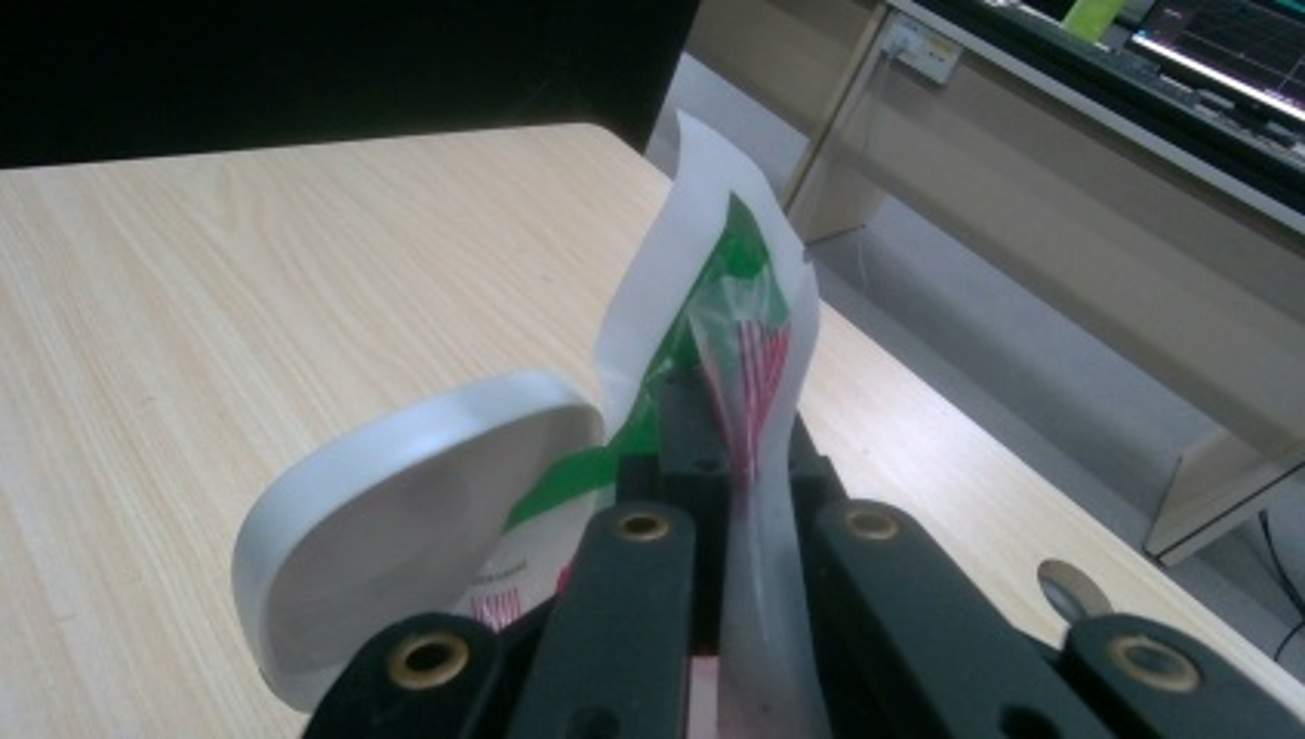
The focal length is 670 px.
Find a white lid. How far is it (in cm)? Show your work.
Pixel: (373, 528)
Opposite edges: (244, 630), (571, 389)
Span in the image = sqrt((571 - 244)**2 + (630 - 389)**2) = 406 px
True span ~ 6.6 cm
Depth = focal length * true span / span in the image = 670 * 6.6 / 406 = 10.9 cm
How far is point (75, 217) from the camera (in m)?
0.358
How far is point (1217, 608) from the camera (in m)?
1.482
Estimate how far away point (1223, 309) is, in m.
1.357
